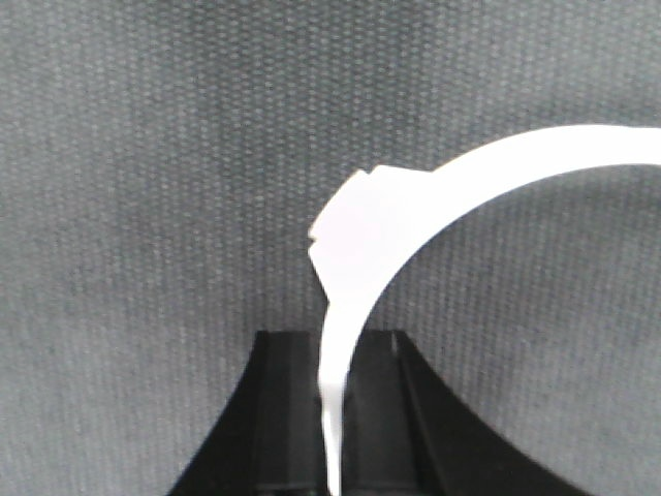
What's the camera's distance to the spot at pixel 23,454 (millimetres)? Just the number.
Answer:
138
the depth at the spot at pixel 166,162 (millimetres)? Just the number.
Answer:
115
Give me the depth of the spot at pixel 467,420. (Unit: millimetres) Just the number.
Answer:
79
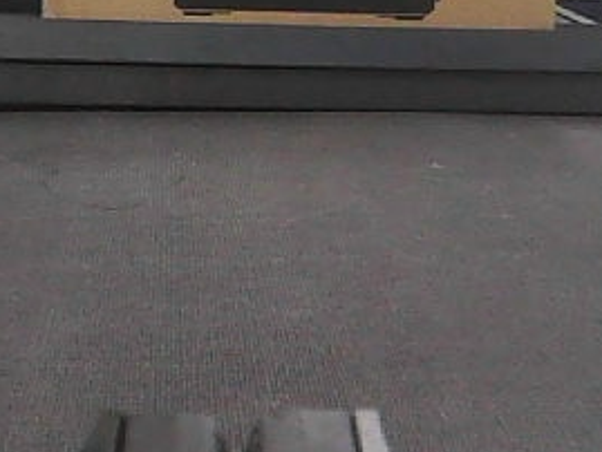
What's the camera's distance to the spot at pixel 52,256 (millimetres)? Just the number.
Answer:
637
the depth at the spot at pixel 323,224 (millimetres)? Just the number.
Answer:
708
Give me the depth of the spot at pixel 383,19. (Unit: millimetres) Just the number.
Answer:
988
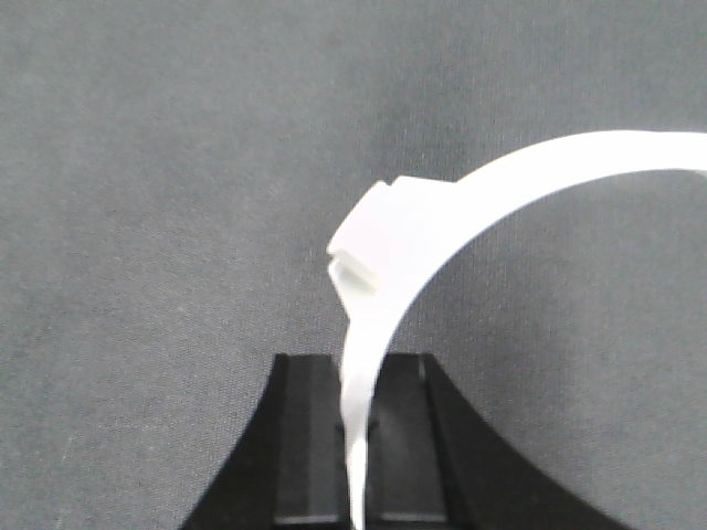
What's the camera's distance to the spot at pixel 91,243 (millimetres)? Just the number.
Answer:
350
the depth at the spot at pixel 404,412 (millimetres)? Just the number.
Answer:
97
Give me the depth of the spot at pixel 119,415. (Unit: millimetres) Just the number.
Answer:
325
